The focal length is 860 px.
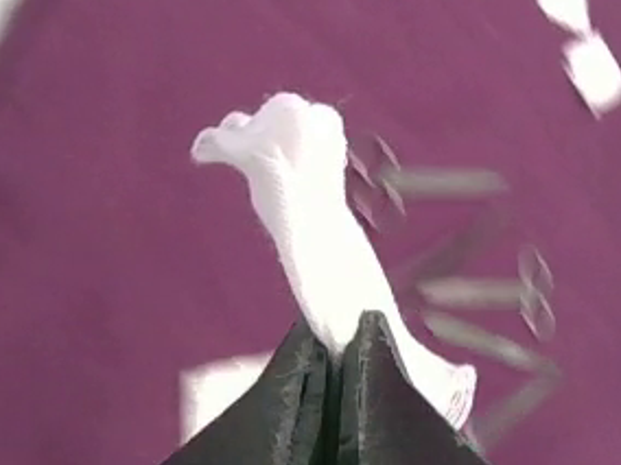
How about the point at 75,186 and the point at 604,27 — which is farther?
the point at 604,27

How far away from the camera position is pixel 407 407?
10.0cm

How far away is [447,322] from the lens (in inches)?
18.52

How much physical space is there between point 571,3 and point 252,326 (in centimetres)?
39.4

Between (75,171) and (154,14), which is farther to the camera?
(154,14)

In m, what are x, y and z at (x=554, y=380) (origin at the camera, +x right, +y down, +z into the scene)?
(0.156, 0.095, 0.540)

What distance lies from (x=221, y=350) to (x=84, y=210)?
83 millimetres

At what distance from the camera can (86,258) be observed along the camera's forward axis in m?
0.324

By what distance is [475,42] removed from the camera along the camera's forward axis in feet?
1.715

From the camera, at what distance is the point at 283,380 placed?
110 mm

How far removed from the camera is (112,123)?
0.336 meters

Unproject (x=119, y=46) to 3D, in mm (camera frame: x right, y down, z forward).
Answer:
(-75, -73, 340)

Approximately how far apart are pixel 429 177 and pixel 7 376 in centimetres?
25.5

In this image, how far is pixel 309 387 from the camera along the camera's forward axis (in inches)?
4.26

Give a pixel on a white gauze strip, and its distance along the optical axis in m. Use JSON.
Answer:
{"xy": [296, 184], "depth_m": 0.136}

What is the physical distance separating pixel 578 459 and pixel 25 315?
38.5cm

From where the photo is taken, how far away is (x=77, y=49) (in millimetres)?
328

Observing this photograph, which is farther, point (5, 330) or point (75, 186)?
point (75, 186)
